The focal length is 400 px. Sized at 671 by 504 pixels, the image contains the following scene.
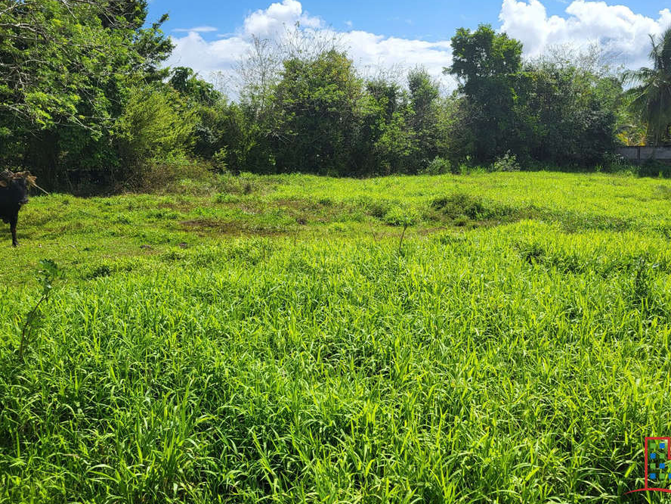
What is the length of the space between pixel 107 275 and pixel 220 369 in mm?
3597

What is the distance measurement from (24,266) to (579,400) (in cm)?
696

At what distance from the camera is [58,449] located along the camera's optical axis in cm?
238

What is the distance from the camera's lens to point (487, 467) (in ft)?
6.56

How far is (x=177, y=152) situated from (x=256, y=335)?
14234mm

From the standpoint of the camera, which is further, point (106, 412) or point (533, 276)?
point (533, 276)

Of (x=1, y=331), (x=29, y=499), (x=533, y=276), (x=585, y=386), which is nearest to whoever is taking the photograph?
(x=29, y=499)

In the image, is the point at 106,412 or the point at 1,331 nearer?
the point at 106,412

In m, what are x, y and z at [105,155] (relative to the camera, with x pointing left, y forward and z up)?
(7.43, 13.07, 3.14)

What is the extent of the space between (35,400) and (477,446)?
270cm

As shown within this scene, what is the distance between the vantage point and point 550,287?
4139 millimetres

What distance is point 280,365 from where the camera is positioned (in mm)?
2910

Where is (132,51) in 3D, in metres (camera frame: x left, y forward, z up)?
(4.77, 9.37, 4.72)

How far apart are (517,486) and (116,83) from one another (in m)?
14.4

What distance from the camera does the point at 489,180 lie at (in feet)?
52.9

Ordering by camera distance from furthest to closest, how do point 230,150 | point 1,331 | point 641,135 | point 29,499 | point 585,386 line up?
point 641,135 → point 230,150 → point 1,331 → point 585,386 → point 29,499

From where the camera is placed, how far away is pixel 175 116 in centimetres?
1507

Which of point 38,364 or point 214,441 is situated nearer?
point 214,441

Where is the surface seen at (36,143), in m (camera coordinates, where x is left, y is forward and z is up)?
(9.21, 12.52, 3.37)

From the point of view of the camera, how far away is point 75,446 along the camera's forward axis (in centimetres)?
241

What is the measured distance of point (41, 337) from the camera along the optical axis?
10.4ft

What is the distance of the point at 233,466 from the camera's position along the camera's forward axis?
2.24m

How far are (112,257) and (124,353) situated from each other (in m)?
3.85
